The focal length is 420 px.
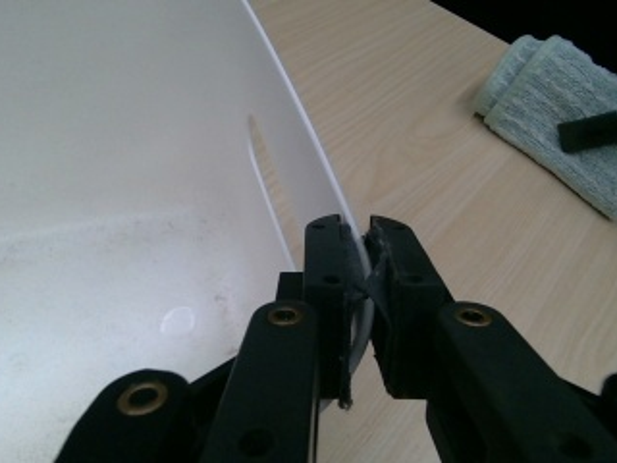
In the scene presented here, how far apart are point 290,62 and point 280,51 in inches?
0.77

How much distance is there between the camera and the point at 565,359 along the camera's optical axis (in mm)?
250

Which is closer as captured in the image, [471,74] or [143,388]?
[143,388]

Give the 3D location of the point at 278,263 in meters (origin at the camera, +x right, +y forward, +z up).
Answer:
(-0.017, 0.249, -0.019)

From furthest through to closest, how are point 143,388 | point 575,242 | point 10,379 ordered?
point 575,242
point 10,379
point 143,388

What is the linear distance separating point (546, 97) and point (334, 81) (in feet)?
0.580

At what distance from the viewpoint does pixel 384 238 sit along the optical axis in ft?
0.349

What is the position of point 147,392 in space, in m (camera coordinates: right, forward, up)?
(-0.024, 0.062, -0.024)

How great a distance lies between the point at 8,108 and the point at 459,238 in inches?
10.96

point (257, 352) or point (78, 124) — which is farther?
point (78, 124)

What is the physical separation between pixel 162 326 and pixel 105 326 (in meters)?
0.031

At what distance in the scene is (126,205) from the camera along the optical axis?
0.260 metres

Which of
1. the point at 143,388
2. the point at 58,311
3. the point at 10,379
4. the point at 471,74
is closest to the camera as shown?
the point at 143,388

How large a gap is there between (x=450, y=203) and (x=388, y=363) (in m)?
0.250

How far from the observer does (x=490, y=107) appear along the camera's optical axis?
349 millimetres

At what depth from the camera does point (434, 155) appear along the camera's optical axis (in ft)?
1.118

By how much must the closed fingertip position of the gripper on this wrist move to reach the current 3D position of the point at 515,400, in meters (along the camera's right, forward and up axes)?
(0.015, -0.058, -0.015)

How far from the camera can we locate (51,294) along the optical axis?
0.238 m

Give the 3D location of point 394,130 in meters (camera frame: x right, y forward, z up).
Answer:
(0.073, 0.353, 0.086)

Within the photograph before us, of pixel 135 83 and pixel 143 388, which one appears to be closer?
pixel 143 388

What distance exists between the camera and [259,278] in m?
0.249

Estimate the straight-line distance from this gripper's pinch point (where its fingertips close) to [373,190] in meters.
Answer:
0.204

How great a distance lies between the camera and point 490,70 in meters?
0.423

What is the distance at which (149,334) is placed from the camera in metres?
0.231

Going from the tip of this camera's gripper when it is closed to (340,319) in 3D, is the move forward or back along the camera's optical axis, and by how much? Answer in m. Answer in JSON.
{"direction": "back", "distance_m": 0.032}

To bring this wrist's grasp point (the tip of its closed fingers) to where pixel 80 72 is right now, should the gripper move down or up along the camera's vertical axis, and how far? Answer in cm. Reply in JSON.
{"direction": "up", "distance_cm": 8.8}

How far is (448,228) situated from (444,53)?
23.2cm
